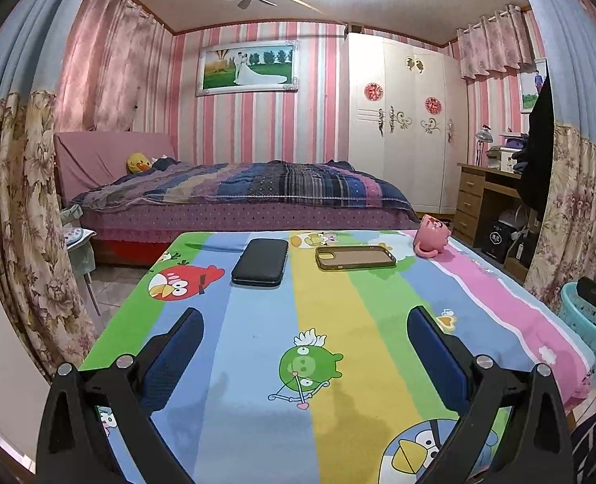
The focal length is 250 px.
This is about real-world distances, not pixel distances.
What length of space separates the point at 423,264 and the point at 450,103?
2.940m

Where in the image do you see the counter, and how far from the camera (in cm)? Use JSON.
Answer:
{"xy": [263, 386], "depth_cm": 20.7}

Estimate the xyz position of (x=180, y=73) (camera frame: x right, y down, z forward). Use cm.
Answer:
(-163.4, -230.4, 254.5)

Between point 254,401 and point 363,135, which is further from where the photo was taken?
point 363,135

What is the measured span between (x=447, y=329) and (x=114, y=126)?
8.970ft

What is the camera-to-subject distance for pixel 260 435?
0.512ft

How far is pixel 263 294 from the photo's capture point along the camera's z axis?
0.358 meters

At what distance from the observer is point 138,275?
1318mm

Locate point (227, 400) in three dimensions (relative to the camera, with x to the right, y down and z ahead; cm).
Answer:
(-6.5, 14.5, 18.7)

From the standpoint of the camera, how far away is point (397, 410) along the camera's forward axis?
0.174m

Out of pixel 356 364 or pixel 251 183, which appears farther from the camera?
pixel 251 183

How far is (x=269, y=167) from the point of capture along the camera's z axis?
198.2 centimetres

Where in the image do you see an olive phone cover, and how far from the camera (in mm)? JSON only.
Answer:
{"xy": [355, 257], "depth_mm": 470}

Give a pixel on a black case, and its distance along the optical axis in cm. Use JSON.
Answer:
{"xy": [260, 261], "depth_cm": 42.6}

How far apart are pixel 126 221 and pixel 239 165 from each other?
138.3 cm

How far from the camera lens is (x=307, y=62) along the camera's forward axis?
8.541 feet

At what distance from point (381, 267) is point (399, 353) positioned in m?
0.216

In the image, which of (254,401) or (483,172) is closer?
(254,401)

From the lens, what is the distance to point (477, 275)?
39.0 cm

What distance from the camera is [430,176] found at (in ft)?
8.332
